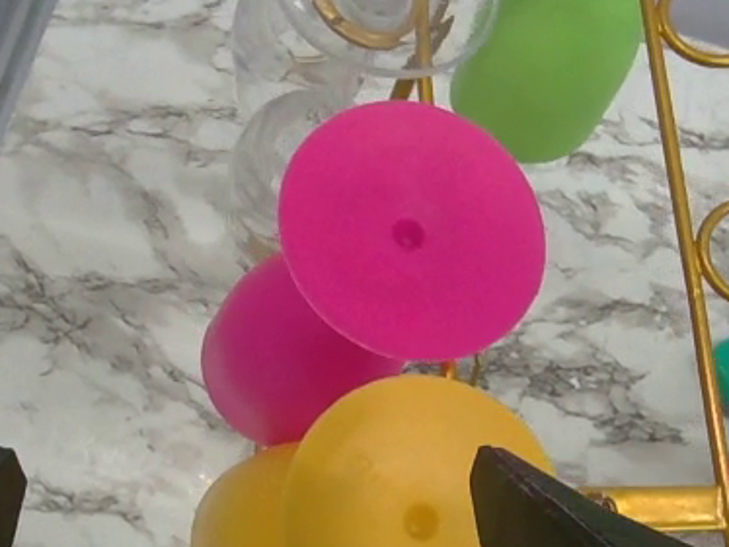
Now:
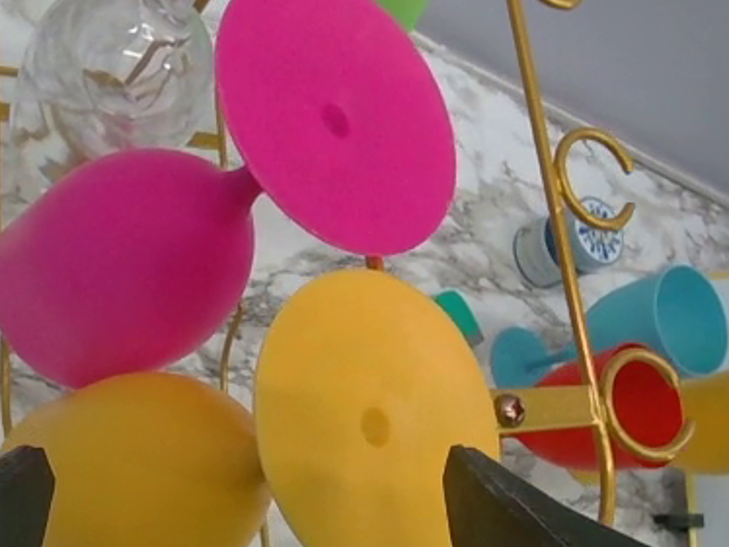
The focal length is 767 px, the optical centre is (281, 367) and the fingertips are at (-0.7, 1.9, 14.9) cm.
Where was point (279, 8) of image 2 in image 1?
[350, 143]
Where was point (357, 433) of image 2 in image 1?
[397, 526]
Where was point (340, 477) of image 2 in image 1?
out of view
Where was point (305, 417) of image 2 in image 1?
[340, 512]
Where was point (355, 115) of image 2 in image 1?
[432, 227]
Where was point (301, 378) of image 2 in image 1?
[339, 477]
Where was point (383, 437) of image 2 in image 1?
[429, 532]
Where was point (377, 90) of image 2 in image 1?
[459, 201]
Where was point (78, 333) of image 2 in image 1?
[255, 406]
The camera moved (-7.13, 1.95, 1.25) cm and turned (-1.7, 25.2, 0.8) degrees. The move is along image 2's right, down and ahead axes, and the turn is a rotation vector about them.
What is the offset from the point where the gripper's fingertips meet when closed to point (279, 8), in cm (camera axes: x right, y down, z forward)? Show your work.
Same point in image 1: (350, 143)
Lens distortion: small
Corrected for the turn = (350, 143) rotated by (1.7, -25.2, -0.8) degrees = (-4, 105)
Shift in x = -4 − 279 = -283 px
Pixels from centre = -4 − 281 = -285 px
Depth = (focal length × move right − pixels from centre × move ahead) / shift = (767 × (-7.13) − (-285) × 1.25) / (-283) = (-5468.71 − (-356.25)) / (-283) = -5112.46 / (-283) = 18.1 cm
Right of the camera = (x − centre x) × depth / focal length = (279 − 281) × 18.1 / 767 = 0.0 cm
Down from the camera = (y − centre y) × depth / focal length = (8 − 367) × 18.1 / 767 = -8.5 cm
From the fingertips = (right, down, depth) − fingertips = (0.0, -8.5, 18.1) − (-0.7, 1.9, 14.9) = (0.7, -10.4, 3.2) cm
Is that point where the fingertips would close? no
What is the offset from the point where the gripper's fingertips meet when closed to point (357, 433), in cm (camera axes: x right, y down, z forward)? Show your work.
Same point in image 1: (397, 526)
Lens distortion: small
Corrected for the turn = (397, 526) rotated by (1.7, -25.2, -0.8) degrees = (55, 507)
Shift in x = 55 − 357 = -302 px
Pixels from centre = 55 − 281 = -226 px
Depth = (focal length × move right − pixels from centre × move ahead) / shift = (767 × (-7.13) − (-226) × 1.25) / (-302) = (-5468.71 − (-282.5)) / (-302) = -5186.21 / (-302) = 17.2 cm
Right of the camera = (x − centre x) × depth / focal length = (357 − 281) × 17.2 / 767 = 1.7 cm
Down from the camera = (y − centre y) × depth / focal length = (433 − 367) × 17.2 / 767 = 1.5 cm
From the fingertips = (right, down, depth) − fingertips = (1.7, 1.5, 17.2) − (-0.7, 1.9, 14.9) = (2.4, -0.4, 2.3) cm
Is that point where the fingertips would close? no
